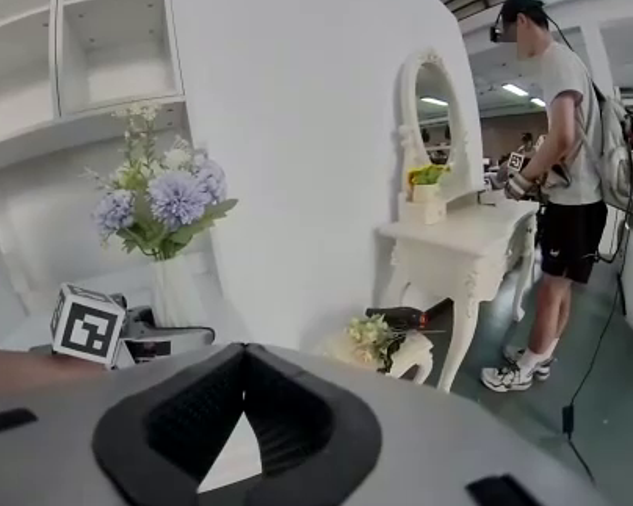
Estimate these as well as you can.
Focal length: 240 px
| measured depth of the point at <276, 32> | 69 cm |
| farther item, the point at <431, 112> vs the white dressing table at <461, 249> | The point at <431, 112> |
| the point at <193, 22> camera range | 52 cm |
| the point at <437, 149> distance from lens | 136 cm |
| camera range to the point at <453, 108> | 132 cm |
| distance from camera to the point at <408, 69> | 101 cm |
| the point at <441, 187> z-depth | 107 cm |
